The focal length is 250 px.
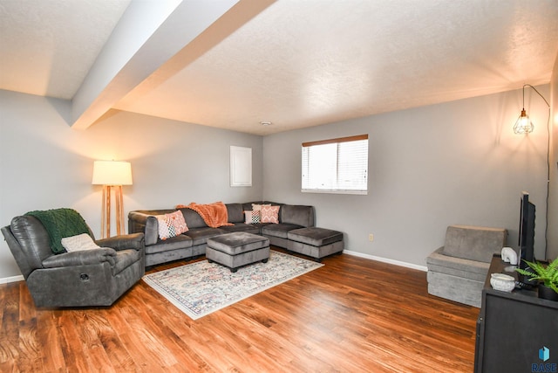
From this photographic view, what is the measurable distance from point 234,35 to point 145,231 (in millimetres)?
3000

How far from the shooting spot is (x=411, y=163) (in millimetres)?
3881

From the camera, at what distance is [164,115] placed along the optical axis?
4.41 metres

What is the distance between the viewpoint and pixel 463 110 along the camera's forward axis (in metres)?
3.39

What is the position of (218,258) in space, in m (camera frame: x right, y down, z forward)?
(-0.90, 1.06, 3.74)

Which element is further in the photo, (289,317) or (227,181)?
(227,181)

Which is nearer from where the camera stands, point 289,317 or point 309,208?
point 289,317

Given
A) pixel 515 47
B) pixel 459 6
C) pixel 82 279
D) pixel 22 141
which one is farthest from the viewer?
pixel 22 141

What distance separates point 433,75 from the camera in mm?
2652

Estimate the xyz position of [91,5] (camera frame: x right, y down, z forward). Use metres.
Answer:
(-1.23, -1.18, 1.65)

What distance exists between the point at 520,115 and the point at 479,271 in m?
1.88

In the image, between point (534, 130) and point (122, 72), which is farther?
point (534, 130)

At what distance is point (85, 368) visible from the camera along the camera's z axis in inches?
69.7

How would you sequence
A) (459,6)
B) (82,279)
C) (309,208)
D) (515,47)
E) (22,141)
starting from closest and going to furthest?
1. (459,6)
2. (515,47)
3. (82,279)
4. (22,141)
5. (309,208)

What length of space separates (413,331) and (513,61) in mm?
2624

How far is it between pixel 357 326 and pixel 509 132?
295cm

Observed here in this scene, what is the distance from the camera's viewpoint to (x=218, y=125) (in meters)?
5.14

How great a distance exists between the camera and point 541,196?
2.90 metres

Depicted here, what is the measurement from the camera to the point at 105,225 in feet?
12.9

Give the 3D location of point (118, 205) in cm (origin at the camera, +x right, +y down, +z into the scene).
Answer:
(-256, 30, 401)

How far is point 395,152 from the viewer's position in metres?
4.04

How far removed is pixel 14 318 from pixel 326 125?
494cm

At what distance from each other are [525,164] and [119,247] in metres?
5.01
